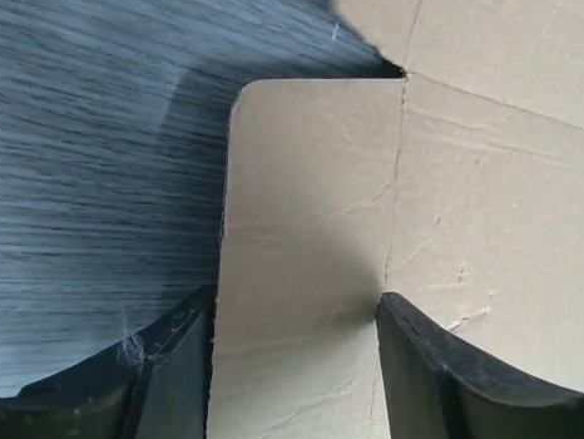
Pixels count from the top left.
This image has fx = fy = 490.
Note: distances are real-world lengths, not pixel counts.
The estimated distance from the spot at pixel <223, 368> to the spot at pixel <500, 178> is 123 millimeters.
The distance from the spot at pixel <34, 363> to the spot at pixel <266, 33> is 108 millimeters.
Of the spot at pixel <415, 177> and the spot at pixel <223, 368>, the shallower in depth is the spot at pixel <223, 368>.
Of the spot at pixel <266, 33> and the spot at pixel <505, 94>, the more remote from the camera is the spot at pixel <505, 94>.
